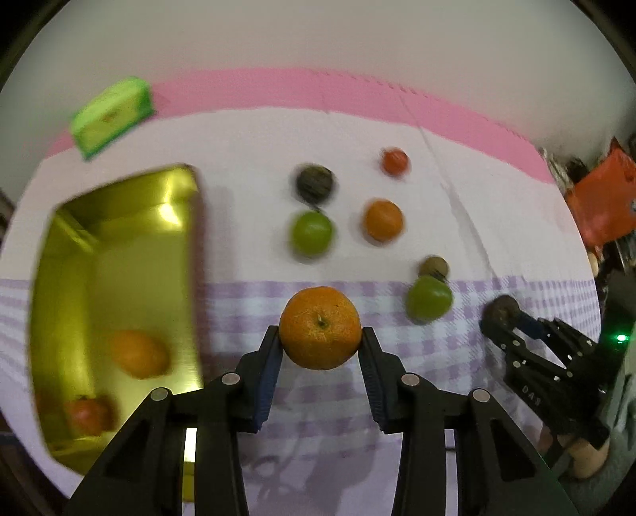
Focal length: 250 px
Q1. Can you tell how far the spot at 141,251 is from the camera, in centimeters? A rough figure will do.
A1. Roughly 17 centimeters.

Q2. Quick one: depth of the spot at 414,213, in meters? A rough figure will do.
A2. That's 0.24 meters.

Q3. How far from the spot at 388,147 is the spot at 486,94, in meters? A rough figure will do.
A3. Somewhere around 0.38 meters.

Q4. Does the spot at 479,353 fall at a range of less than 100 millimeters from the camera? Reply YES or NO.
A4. NO.

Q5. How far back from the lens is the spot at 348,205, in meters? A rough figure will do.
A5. Close to 0.23 meters.

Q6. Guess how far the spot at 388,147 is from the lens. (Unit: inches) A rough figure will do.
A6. 11 inches from the camera.

